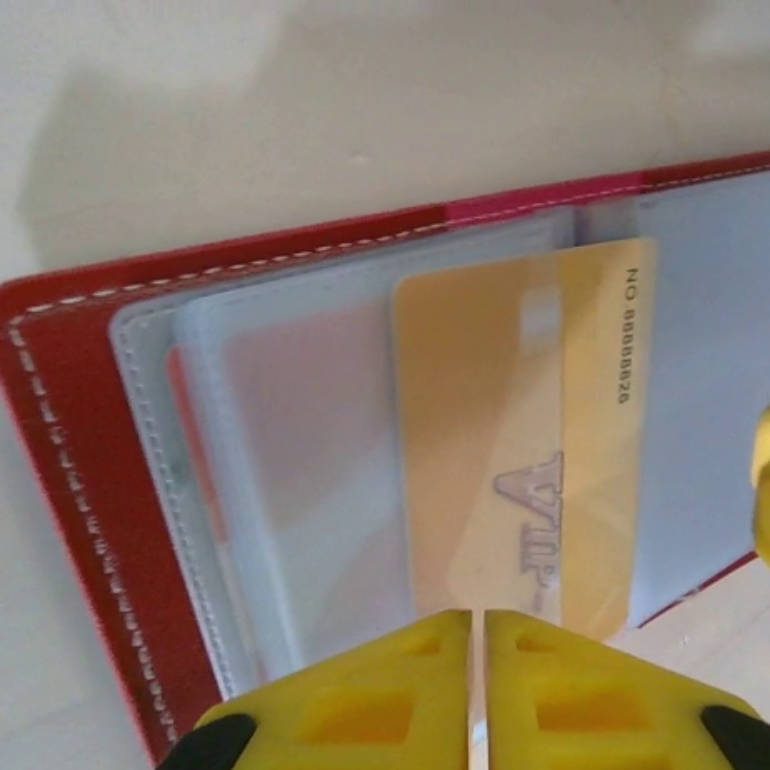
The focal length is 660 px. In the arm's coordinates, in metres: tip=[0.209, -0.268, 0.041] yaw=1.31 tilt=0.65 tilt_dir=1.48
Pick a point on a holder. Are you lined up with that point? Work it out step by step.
Holder: pixel (59, 434)
Spot straight below the gripper: (405, 577)
Gap right in the image ≈ -0.043 m
Gap up in the image ≈ 0.036 m
Image right, in the arm's axes = (cos(yaw), sin(yaw)) = (cos(1.31), sin(1.31)) = (0.258, 0.966)
Image up, in the arm's axes = (-sin(yaw), cos(yaw)) = (-0.966, 0.258)
Move = gap right × image right + gap up × image up = -0.043 × (0.258, 0.966) + 0.036 × (-0.966, 0.258) = (-0.046, -0.032) m
New position = tip + move = (0.209, -0.268) + (-0.046, -0.032) = (0.163, -0.300) m
Length of the move = √((-0.046)² + (-0.032)²) = 0.056 m
Lined up (within 0.02 m)? 0.056 ≥ 0.02, so no
